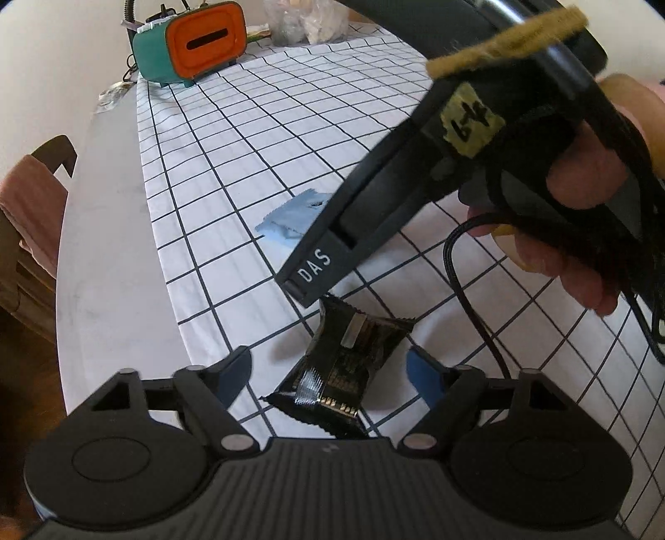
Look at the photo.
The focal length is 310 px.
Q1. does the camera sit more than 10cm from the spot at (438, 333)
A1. Yes.

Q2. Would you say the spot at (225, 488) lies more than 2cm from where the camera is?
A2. Yes.

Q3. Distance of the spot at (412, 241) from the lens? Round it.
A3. Approximately 22cm.

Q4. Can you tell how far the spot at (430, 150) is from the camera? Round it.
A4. It's 6cm away.

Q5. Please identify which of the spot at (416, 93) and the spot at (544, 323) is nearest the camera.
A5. the spot at (544, 323)

